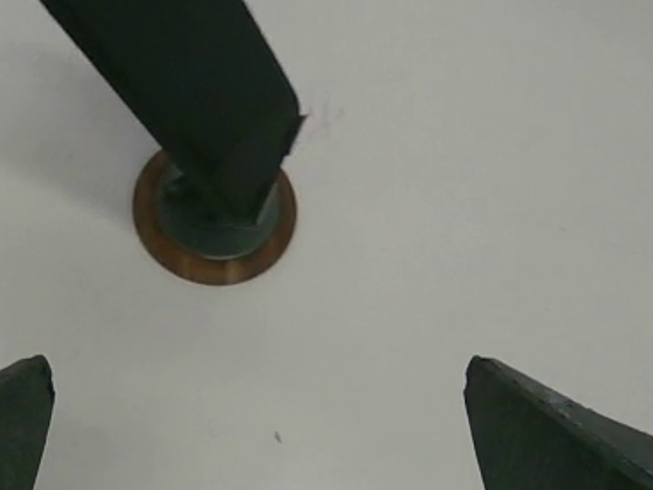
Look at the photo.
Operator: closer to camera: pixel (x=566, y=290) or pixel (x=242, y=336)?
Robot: pixel (x=242, y=336)
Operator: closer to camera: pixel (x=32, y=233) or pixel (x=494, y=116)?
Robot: pixel (x=32, y=233)
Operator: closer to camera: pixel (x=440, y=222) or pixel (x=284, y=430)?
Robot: pixel (x=284, y=430)
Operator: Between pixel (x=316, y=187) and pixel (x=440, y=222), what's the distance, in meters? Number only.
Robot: 0.08
